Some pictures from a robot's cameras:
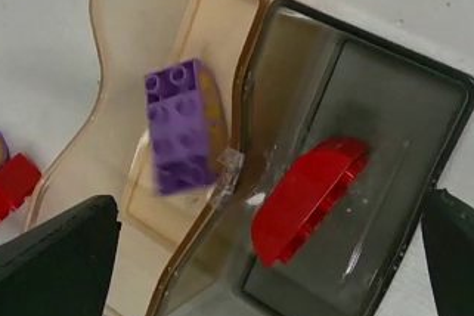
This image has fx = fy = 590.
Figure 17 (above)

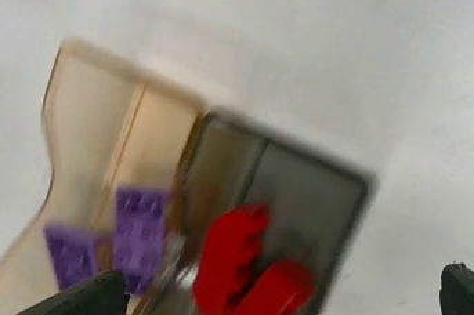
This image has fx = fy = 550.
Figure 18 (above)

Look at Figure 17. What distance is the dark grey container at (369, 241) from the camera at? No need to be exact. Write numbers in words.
Twenty-seven centimetres.
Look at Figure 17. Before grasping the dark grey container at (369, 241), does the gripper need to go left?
No.
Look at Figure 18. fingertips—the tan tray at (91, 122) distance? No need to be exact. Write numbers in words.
Twenty-two centimetres.
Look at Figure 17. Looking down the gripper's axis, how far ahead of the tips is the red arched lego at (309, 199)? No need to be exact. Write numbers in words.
Five centimetres.
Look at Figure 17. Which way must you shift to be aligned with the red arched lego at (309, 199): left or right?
Right.
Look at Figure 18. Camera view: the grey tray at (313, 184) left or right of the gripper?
Right.
